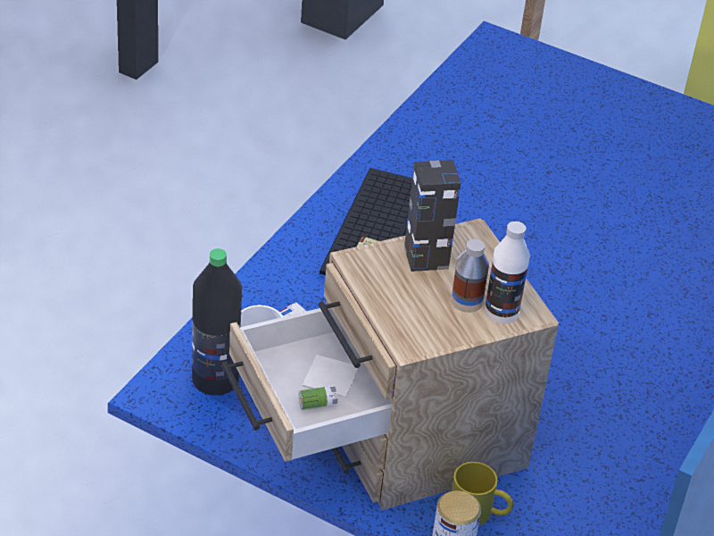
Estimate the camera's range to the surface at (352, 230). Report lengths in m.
3.43 m
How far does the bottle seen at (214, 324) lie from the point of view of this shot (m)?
2.96 m
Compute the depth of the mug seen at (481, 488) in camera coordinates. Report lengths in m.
2.92 m
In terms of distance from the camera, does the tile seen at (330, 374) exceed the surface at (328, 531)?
no
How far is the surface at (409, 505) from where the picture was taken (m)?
2.91 m
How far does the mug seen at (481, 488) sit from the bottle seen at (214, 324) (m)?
0.56 m
